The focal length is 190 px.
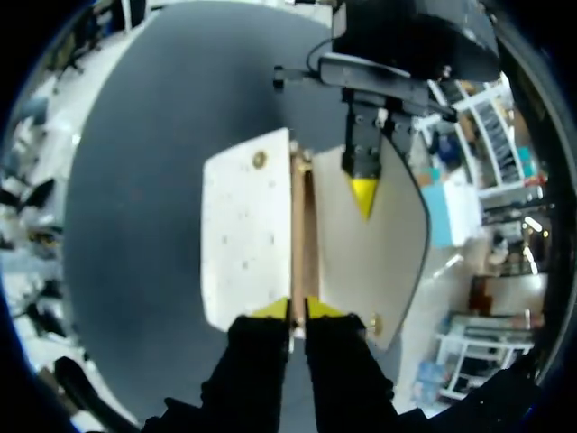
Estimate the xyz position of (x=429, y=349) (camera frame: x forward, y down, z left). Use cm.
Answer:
(204.9, 200.3, -211.5)

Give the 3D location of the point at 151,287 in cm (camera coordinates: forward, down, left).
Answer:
(18.8, 8.1, 18.9)

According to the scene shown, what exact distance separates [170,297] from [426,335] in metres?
3.113

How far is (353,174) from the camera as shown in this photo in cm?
13.1

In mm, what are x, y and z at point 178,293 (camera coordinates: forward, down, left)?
(204, 90, 156)

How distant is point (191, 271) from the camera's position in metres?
0.218

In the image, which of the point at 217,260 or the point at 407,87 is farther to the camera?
the point at 217,260

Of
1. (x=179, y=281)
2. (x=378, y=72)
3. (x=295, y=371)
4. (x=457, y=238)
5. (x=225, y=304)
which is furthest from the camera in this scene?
(x=457, y=238)

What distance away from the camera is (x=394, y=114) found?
0.115 metres

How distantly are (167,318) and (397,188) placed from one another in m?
0.292

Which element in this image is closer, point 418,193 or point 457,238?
point 418,193

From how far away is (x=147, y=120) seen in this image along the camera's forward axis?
0.651ft

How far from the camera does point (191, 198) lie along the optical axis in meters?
0.228

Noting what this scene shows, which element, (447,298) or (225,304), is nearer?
(225,304)

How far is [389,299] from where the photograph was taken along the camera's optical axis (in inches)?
4.66

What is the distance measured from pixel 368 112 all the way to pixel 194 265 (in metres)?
0.251

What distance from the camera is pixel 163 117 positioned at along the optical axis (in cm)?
21.2

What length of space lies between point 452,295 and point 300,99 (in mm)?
3872

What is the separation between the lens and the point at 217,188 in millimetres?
210

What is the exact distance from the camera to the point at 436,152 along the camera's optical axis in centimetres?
203.1

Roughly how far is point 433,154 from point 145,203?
2999 millimetres

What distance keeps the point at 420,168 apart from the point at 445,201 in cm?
98.0

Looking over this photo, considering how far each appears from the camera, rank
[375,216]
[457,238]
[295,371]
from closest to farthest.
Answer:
1. [375,216]
2. [295,371]
3. [457,238]
